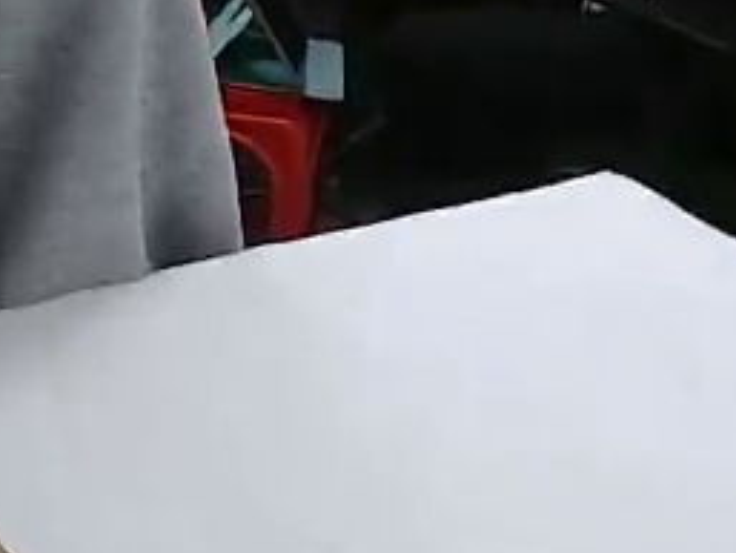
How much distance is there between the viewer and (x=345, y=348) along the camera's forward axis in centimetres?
54.3

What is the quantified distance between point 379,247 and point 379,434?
15.5cm

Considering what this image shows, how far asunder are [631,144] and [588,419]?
1421 millimetres

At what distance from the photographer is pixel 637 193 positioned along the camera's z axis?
72.9cm

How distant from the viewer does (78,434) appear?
46.2cm

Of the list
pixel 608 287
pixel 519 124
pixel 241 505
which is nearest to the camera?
pixel 241 505

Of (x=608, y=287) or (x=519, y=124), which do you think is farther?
(x=519, y=124)

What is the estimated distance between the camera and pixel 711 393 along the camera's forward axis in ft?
1.811

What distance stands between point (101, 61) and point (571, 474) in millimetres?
244

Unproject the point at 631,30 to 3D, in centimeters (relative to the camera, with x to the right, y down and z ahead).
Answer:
(35.5, -33.3, 184.0)

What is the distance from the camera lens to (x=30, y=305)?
21.34 inches

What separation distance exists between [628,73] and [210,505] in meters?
1.518

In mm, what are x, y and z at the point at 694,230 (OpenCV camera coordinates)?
(168, -23, 697)

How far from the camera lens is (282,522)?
1.430 feet

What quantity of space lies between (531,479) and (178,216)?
8.33 inches

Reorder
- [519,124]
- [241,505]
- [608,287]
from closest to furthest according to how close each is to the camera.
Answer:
[241,505], [608,287], [519,124]

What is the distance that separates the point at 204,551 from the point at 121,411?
0.083 m

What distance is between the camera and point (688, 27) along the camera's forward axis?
1.830 meters

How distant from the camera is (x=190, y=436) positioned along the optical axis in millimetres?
470

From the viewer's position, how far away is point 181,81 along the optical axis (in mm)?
563

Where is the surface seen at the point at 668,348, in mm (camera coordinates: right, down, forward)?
(130, 32, 581)

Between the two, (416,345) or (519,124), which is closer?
(416,345)
